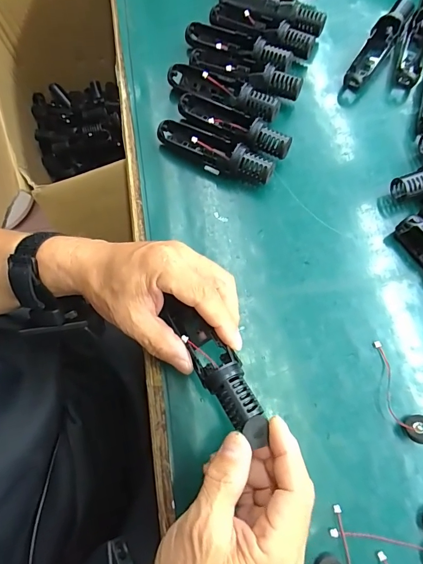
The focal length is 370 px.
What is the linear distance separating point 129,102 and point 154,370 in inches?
11.36

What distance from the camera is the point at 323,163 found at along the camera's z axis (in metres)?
0.376

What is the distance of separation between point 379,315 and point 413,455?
114 mm

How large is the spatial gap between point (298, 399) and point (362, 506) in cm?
8.9

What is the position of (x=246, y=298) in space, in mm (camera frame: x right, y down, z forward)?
(32, 14, 335)

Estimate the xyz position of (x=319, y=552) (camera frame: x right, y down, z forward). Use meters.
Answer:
(0.079, 0.199, 0.273)

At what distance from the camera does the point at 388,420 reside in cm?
30.3

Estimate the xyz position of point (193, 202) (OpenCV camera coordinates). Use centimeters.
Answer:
(-1.8, -7.8, 36.5)

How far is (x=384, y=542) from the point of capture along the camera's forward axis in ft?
0.901

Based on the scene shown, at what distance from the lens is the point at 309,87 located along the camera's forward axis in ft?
1.339

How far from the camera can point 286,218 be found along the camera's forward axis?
36.2cm

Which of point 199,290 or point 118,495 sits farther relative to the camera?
point 118,495

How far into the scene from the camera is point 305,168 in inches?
14.73

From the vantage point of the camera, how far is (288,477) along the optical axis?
0.726ft

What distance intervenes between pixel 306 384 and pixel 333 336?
48 millimetres

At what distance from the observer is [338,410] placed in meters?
0.306

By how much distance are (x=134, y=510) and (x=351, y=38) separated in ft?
1.905

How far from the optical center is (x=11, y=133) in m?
0.882

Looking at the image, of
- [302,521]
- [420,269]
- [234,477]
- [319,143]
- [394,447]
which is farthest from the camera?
[319,143]

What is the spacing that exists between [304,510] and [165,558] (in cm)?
8.5

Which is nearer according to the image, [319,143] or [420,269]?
[420,269]

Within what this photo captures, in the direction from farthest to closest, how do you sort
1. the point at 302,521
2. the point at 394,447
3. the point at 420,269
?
the point at 420,269, the point at 394,447, the point at 302,521

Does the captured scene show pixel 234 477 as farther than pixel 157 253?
No
